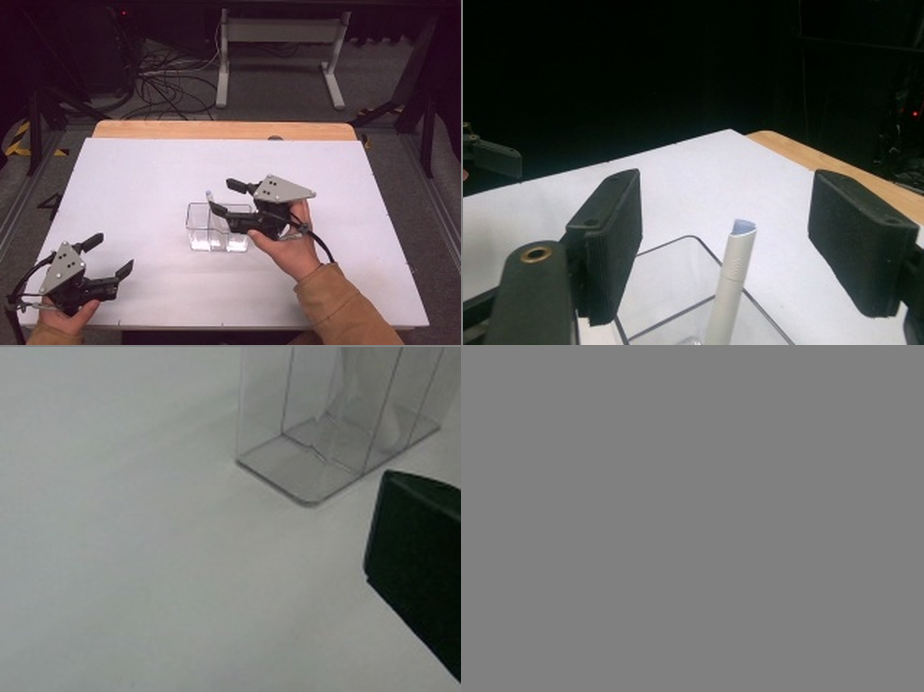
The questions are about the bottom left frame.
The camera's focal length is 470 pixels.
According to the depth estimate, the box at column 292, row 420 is twenty-four centimetres from the camera.
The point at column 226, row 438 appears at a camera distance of thirty-one centimetres.
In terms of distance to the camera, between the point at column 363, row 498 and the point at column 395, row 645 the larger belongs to the point at column 363, row 498.
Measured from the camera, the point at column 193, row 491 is twenty-six centimetres away.
